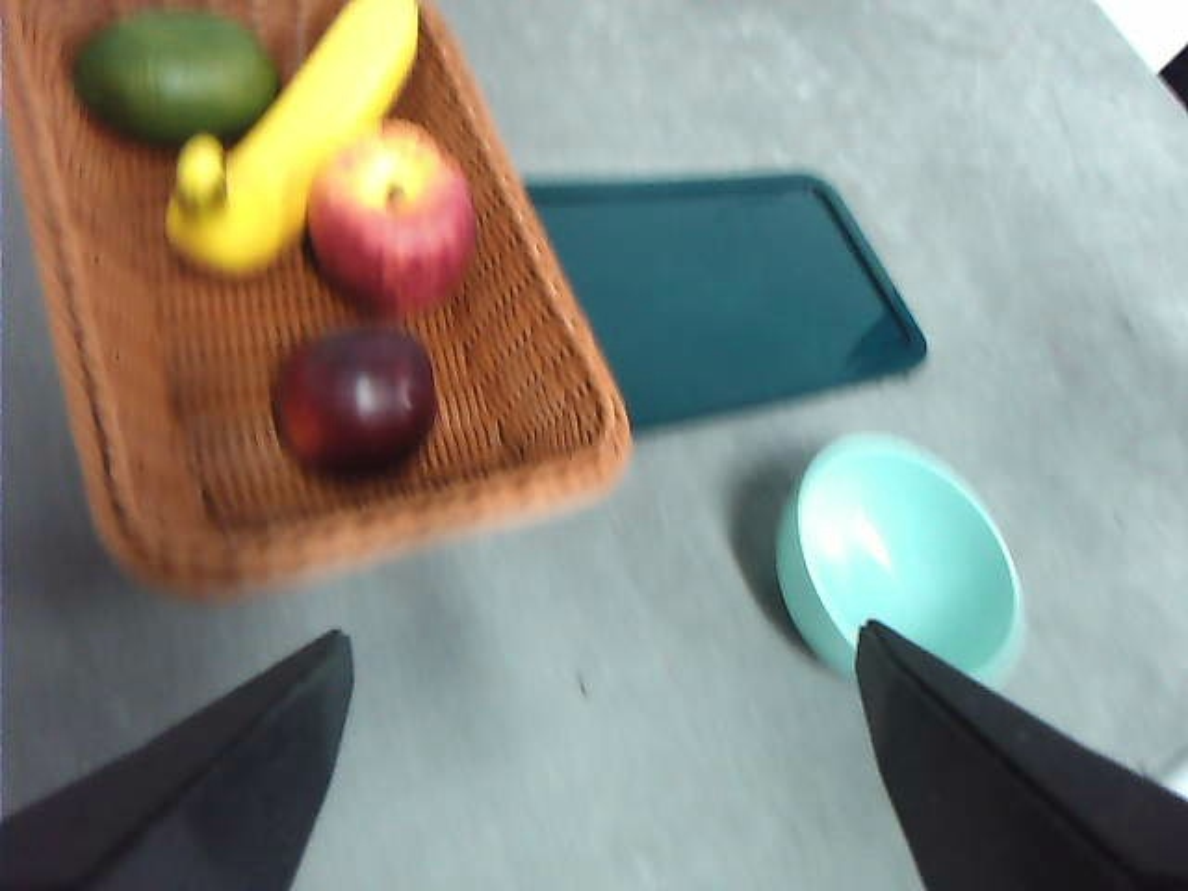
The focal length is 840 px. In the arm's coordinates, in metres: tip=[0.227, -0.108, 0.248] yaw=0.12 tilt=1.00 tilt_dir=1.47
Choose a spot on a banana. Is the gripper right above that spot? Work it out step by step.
Banana: pixel (299, 140)
Where the gripper would land: (403, 874)
Error right in the image ~ -0.092 m
Error up in the image ~ 0.274 m
Image right, in the arm's axes = (cos(yaw), sin(yaw)) = (cos(0.12), sin(0.12)) = (0.993, 0.120)
Image up, in the arm's axes = (-sin(yaw), cos(yaw)) = (-0.120, 0.993)
Move = error right * image right + error up * image up = -0.092 * (0.993, 0.120) + 0.274 * (-0.120, 0.993) = (-0.124, 0.261) m
Target = tip + move = (0.227, -0.108) + (-0.124, 0.261) = (0.103, 0.153) m
Length of the move = sqrt((-0.124)**2 + 0.261**2) = 0.289 m
Lined up (within 0.02 m)? 0.289 >= 0.02, so no
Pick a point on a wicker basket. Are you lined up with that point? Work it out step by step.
Wicker basket: pixel (130, 427)
Where the gripper would land: (403, 874)
Error right in the image ~ -0.117 m
Error up in the image ~ 0.123 m
Image right, in the arm's axes = (cos(yaw), sin(yaw)) = (cos(0.12), sin(0.12)) = (0.993, 0.120)
Image up, in the arm's axes = (-sin(yaw), cos(yaw)) = (-0.120, 0.993)
Move = error right * image right + error up * image up = -0.117 * (0.993, 0.120) + 0.123 * (-0.120, 0.993) = (-0.131, 0.108) m
Target = tip + move = (0.227, -0.108) + (-0.131, 0.108) = (0.096, 0.000) m
Length of the move = sqrt((-0.131)**2 + 0.108**2) = 0.170 m
Lined up (within 0.02 m)? 0.170 >= 0.02, so no
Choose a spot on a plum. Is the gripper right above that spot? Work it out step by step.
Plum: pixel (355, 398)
Where the gripper would land: (403, 874)
Error right in the image ~ -0.048 m
Error up in the image ~ 0.151 m
Image right, in the arm's axes = (cos(yaw), sin(yaw)) = (cos(0.12), sin(0.12)) = (0.993, 0.120)
Image up, in the arm's axes = (-sin(yaw), cos(yaw)) = (-0.120, 0.993)
Move = error right * image right + error up * image up = -0.048 * (0.993, 0.120) + 0.151 * (-0.120, 0.993) = (-0.066, 0.144) m
Target = tip + move = (0.227, -0.108) + (-0.066, 0.144) = (0.161, 0.036) m
Length of the move = sqrt((-0.066)**2 + 0.144**2) = 0.158 m
Lined up (within 0.02 m)? 0.158 >= 0.02, so no
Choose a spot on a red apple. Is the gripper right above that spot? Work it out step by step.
Red apple: pixel (392, 218)
Where the gripper would land: (403, 874)
Error right in the image ~ -0.048 m
Error up in the image ~ 0.231 m
Image right, in the arm's axes = (cos(yaw), sin(yaw)) = (cos(0.12), sin(0.12)) = (0.993, 0.120)
Image up, in the arm's axes = (-sin(yaw), cos(yaw)) = (-0.120, 0.993)
Move = error right * image right + error up * image up = -0.048 * (0.993, 0.120) + 0.231 * (-0.120, 0.993) = (-0.075, 0.224) m
Target = tip + move = (0.227, -0.108) + (-0.075, 0.224) = (0.152, 0.116) m
Length of the move = sqrt((-0.075)**2 + 0.224**2) = 0.236 m
Lined up (within 0.02 m)? 0.236 >= 0.02, so no
